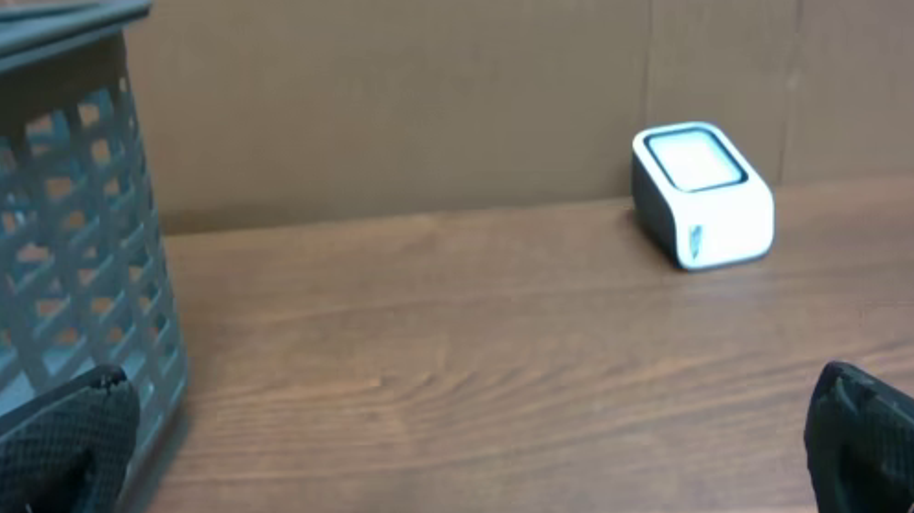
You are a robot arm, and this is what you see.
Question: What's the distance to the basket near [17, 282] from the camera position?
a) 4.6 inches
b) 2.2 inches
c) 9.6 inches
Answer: c) 9.6 inches

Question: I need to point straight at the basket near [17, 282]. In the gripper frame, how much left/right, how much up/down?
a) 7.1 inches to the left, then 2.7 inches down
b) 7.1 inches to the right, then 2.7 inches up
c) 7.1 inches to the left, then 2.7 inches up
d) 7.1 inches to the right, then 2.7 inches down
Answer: a) 7.1 inches to the left, then 2.7 inches down

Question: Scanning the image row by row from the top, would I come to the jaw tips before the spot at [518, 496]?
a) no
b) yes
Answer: b) yes

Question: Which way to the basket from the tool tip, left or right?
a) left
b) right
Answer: a) left

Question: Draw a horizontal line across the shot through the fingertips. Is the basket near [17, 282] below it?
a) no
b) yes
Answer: a) no

